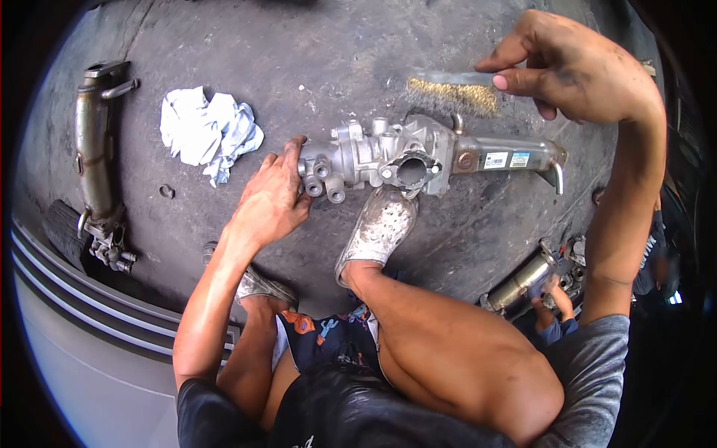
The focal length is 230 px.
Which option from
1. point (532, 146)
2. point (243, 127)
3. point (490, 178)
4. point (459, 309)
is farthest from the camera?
point (490, 178)

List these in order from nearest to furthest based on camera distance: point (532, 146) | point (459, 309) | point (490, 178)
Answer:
point (459, 309) → point (532, 146) → point (490, 178)

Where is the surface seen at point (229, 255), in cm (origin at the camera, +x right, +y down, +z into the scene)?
(-14.9, 2.9, 22.6)

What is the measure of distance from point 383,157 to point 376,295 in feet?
0.739

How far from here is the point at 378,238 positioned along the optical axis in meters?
0.432

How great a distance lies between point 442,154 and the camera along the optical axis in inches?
10.96

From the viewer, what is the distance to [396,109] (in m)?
0.334

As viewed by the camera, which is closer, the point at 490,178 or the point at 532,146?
the point at 532,146

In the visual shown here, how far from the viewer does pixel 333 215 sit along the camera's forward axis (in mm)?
456

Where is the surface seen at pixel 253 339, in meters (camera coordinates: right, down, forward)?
(-0.211, 0.213, 0.371)

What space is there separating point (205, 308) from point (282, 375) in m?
0.193

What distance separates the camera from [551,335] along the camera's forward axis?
2.160ft

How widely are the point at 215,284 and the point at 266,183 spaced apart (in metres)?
0.135

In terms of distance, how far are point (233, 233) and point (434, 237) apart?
1.518 ft

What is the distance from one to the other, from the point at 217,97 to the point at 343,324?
46.1 centimetres

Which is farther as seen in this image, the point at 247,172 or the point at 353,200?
the point at 353,200

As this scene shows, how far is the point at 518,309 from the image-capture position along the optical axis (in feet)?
3.339

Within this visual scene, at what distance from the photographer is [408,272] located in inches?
25.57

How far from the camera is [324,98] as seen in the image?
0.305 meters

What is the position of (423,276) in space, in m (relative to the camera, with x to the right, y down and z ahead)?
(0.189, 0.144, 0.685)

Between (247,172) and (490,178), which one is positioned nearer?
(247,172)

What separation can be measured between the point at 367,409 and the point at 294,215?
0.771 feet

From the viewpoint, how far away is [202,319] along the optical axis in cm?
21.0
